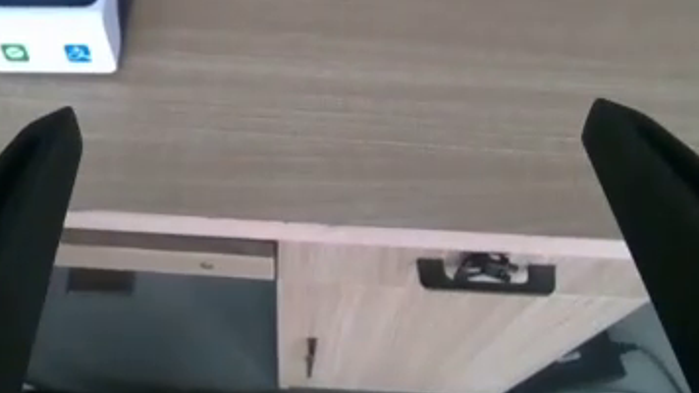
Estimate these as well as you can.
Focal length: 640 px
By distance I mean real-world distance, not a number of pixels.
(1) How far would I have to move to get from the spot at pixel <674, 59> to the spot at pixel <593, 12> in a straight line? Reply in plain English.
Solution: My estimate is 7.1 centimetres.
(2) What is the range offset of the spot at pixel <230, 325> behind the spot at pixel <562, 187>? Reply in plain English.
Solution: Looks like 64.3 centimetres.
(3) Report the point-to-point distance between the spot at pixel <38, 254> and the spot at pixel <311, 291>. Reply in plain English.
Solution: I'd say 50.8 centimetres.
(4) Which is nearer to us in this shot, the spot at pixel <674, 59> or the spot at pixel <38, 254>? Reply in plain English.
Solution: The spot at pixel <38, 254> is the nearer one.
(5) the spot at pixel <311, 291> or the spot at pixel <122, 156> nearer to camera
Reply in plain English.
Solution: That's the spot at pixel <122, 156>.
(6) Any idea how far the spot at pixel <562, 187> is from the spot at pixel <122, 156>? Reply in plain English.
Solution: ~30.6 centimetres
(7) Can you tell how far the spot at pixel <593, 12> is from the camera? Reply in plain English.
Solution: Looks like 54.1 centimetres.
